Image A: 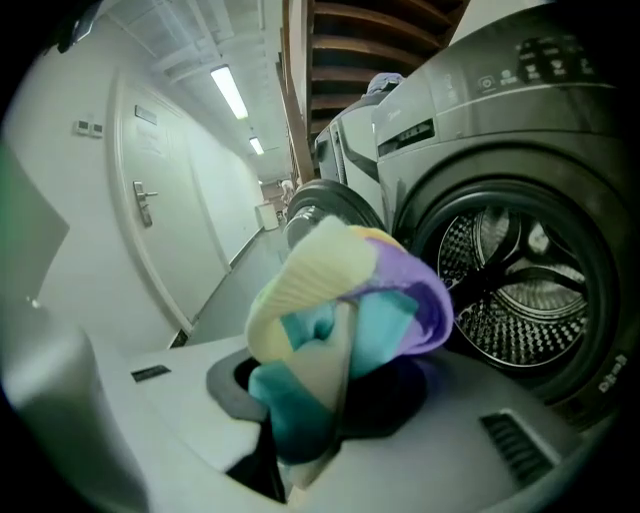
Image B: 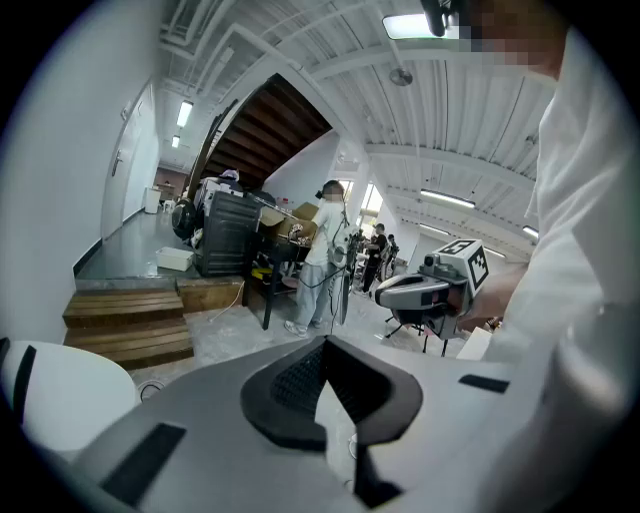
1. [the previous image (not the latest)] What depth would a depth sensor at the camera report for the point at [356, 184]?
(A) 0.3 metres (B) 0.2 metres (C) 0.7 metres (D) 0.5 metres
C
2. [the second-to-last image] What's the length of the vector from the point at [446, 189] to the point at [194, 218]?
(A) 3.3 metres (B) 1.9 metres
B
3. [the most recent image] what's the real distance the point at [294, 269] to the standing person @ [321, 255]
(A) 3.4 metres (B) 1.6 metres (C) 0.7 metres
C
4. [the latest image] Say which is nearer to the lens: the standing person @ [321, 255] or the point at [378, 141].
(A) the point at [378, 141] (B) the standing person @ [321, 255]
B
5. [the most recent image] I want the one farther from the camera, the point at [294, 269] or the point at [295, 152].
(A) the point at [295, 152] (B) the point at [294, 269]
A
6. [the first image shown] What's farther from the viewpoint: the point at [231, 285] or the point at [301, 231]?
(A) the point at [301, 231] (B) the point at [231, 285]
B
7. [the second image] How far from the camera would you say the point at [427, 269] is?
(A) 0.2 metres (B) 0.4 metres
A
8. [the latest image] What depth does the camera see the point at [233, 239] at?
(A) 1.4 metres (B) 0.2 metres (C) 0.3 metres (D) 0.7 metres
A
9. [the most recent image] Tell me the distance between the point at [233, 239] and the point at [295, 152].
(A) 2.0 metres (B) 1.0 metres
A
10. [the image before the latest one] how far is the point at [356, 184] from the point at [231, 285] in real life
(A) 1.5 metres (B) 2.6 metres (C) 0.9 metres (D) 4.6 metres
A
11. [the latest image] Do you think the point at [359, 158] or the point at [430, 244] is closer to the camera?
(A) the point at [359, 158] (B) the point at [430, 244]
A
